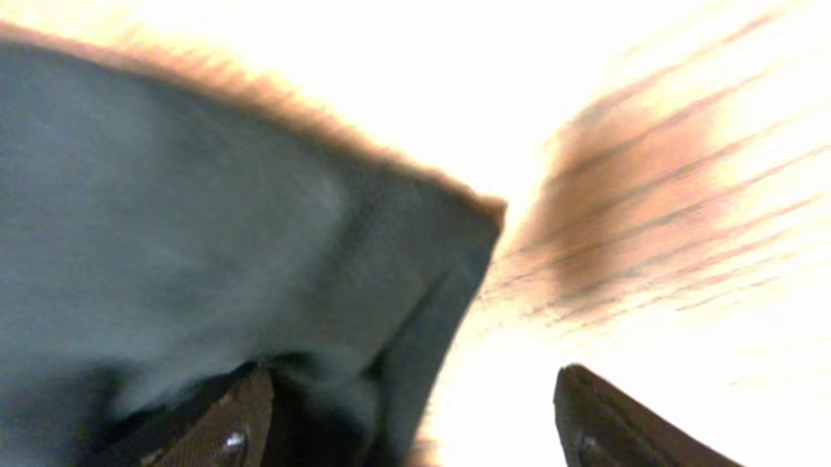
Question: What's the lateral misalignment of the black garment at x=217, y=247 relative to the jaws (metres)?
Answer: 0.060 to the left

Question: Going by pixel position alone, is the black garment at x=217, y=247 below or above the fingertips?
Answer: above

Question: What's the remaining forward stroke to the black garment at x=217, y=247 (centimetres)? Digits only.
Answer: 4.4

